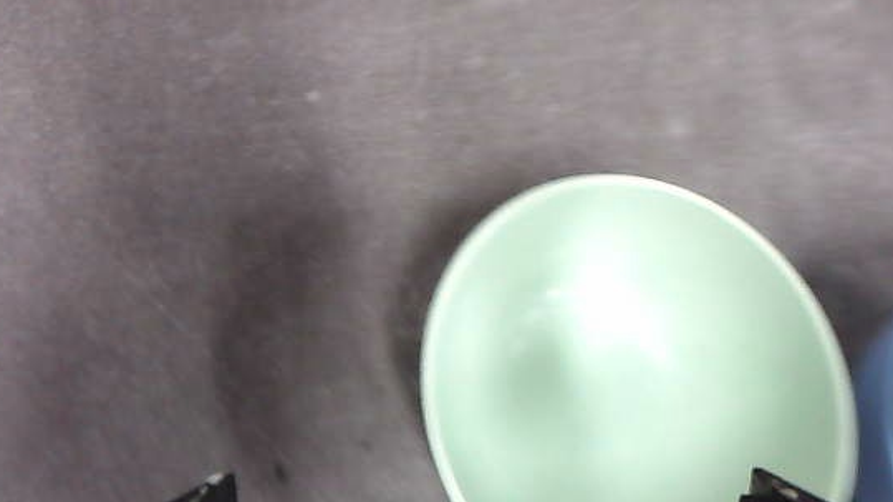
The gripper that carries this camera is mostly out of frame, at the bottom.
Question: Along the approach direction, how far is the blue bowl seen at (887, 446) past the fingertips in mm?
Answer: Approximately 105 mm.

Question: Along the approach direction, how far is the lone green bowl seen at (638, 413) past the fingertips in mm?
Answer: Approximately 138 mm.

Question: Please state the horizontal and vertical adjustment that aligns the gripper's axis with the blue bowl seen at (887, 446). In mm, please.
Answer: The in-plane displacement from the gripper axis to the blue bowl seen at (887, 446) amounts to 129 mm to the right and 46 mm down.

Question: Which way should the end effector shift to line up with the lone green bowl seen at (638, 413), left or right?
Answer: The answer is right.

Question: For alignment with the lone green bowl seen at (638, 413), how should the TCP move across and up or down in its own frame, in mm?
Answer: You'd move 54 mm to the right and 50 mm down.

